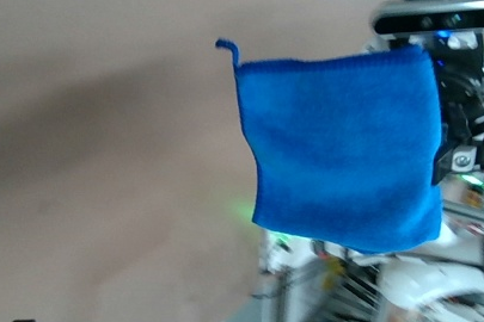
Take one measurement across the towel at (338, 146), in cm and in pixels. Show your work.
Physical size ≈ 13.9 cm
Edge pixels: (250, 146), (439, 146)
Size in pixels = 439 - 250 = 189 px
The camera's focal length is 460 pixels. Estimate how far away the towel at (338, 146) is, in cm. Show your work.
Distance = focal length × physical size / size in pixels = 460 × 13.9 / 189 = 33.8 cm
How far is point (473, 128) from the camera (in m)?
0.402
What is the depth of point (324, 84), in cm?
33.9
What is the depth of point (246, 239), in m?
1.055
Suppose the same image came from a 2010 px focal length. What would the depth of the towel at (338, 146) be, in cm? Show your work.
Distance = focal length × physical size / size in pixels = 2010 × 13.9 / 189 = 147.8 cm
